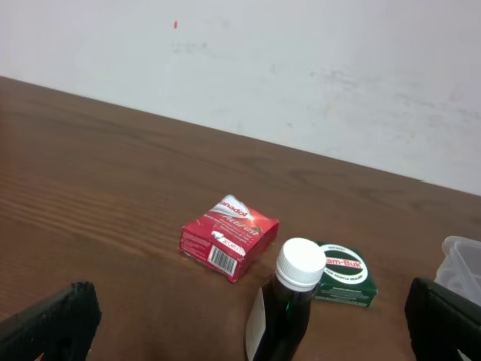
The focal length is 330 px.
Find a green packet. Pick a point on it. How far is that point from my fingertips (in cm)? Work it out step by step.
Where the fingertips would meet: pixel (242, 296), depth: about 9.5 cm
Green packet: pixel (346, 286), depth: about 31.4 cm
Forward = object depth - fingertip depth = 31.4 - 9.5 = 21.9 cm
Right of the fingertips: about 9.8 cm
Down from the fingertips: about 6.8 cm
Total distance = sqrt(forward^2 + right^2 + down^2) = sqrt(21.9^2 + 9.8^2 + 6.8^2) = 24.9 cm
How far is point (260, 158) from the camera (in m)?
0.560
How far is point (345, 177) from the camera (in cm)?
56.4
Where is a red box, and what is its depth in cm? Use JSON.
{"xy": [225, 239], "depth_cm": 31.6}
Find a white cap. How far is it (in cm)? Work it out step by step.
Position in the image: (301, 257)
Edges: (290, 289), (309, 240)
Size in the image = sqrt((309 - 290)^2 + (289 - 240)^2) = 53 px
Physical size: about 3.4 cm
Depth = focal length * physical size / size in the image = 330 * 3.4 / 53 = 21.2 cm
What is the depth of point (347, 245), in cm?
40.8
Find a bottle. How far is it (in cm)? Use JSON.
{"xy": [279, 314], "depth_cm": 21.5}
